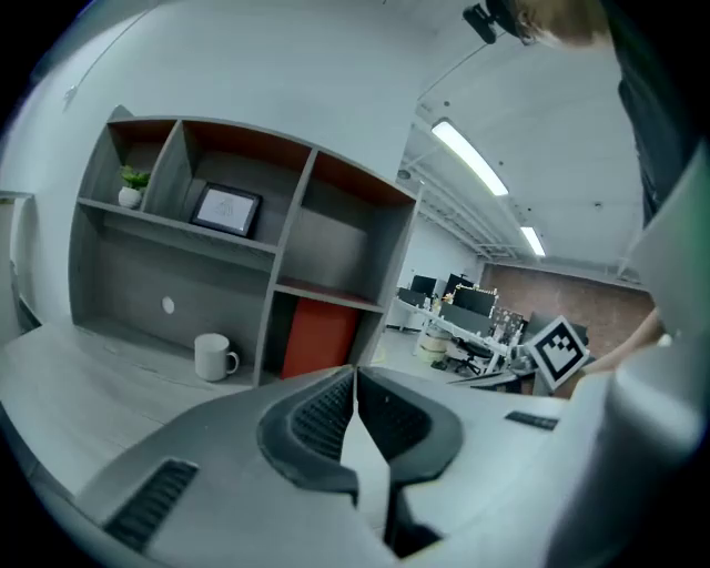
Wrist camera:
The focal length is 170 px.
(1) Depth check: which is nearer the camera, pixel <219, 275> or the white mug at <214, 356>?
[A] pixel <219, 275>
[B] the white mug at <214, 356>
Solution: B
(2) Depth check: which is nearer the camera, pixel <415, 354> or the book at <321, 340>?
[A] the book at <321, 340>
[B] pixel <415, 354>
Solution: A
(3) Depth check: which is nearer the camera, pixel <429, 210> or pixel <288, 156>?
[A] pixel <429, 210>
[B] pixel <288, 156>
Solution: B
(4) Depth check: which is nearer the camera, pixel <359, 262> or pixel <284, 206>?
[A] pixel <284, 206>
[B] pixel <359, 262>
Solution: A
